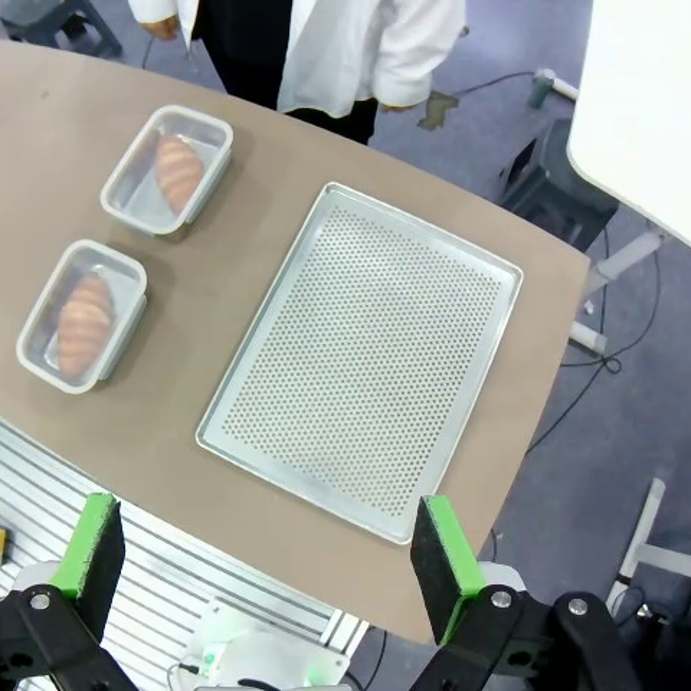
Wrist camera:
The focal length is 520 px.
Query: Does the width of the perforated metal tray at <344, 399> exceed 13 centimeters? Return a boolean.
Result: True
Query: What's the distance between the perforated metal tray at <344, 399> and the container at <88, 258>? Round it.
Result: Around 40 centimeters.
